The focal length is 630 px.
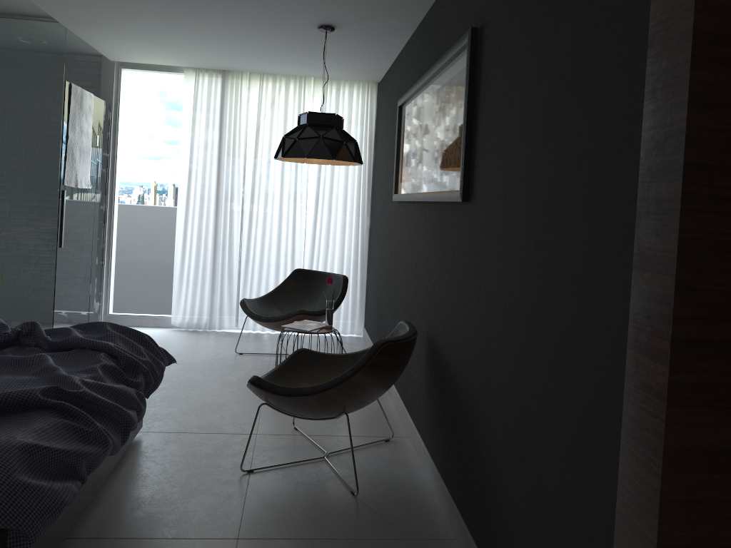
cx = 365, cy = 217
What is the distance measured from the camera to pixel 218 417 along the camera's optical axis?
12.2 ft

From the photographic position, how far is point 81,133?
16.9 feet

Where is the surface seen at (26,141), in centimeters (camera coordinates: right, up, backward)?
(-256, 57, -475)

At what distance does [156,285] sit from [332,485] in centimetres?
375

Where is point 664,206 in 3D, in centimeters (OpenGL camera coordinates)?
(40, 2, -85)

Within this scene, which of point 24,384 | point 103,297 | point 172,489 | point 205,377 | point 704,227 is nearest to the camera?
point 704,227

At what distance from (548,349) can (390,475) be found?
1625 mm

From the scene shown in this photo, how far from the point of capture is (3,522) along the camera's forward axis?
1.74m

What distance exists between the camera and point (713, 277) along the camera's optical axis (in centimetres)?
83

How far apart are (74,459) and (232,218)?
404cm

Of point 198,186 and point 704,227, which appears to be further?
point 198,186

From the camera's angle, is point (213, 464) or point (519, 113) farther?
point (213, 464)

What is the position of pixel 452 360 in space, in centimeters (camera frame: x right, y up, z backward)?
(38, -62, -274)

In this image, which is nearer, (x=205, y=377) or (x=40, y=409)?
(x=40, y=409)

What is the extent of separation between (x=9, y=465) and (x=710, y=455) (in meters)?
1.85

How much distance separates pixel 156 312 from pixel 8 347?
319 cm

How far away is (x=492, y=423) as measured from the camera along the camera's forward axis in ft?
7.09

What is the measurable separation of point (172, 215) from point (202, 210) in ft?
1.14

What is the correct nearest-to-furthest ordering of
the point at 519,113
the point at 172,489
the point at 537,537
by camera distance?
the point at 537,537
the point at 519,113
the point at 172,489

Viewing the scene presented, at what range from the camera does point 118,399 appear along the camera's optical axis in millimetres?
2520

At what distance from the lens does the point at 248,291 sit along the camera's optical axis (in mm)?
6092

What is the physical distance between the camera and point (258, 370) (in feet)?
15.6

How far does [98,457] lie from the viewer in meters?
2.18
